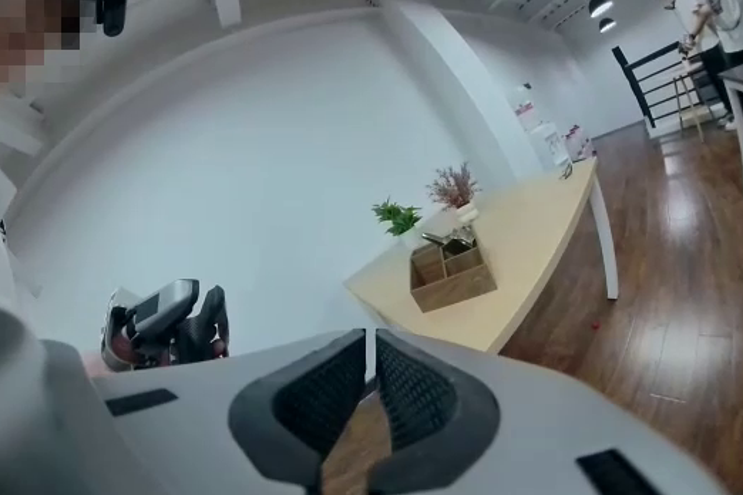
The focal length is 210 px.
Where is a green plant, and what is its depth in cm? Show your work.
Position in the image: (400, 214)
Endpoints: (389, 200), (409, 229)
Size in pixels = sqrt((409 - 389)^2 + (229 - 200)^2) = 35 px
Real size ≈ 17.5 cm
Depth = focal length * real size / size in pixels = 210 * 17.5 / 35 = 105.0 cm
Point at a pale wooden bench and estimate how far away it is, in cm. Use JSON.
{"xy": [545, 219], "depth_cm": 52.0}
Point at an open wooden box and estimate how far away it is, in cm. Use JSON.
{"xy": [454, 272], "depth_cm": 48.1}
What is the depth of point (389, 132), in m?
1.448
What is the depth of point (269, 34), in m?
1.225
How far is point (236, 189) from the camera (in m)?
1.084
